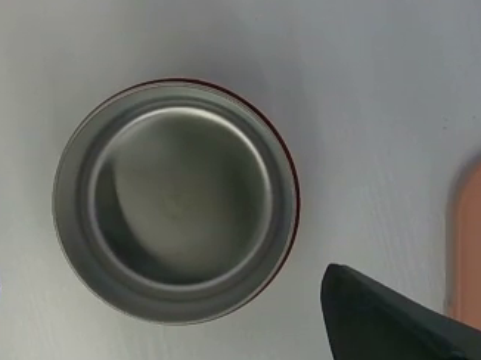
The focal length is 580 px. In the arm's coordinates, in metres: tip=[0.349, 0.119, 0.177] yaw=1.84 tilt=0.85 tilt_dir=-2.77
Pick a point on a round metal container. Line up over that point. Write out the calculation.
Round metal container: pixel (176, 191)
Spot straight below the gripper: (197, 234)
Error right in the image ≈ -0.011 m
Error up in the image ≈ 0.023 m
Image right, in the arm's axes = (cos(yaw), sin(yaw)) = (cos(1.84), sin(1.84)) = (-0.266, 0.964)
Image up, in the arm's axes = (-sin(yaw), cos(yaw)) = (-0.964, -0.266)
Move = error right · image right + error up · image up = -0.011 · (-0.266, 0.964) + 0.023 · (-0.964, -0.266) = (-0.019, -0.017) m
New position = tip + move = (0.349, 0.119) + (-0.019, -0.017) = (0.330, 0.102) m
Distance to move = √((-0.019)² + (-0.017)²) = 0.025 m
Lined up already (within 0.02 m)? 0.025 ≥ 0.02, so no
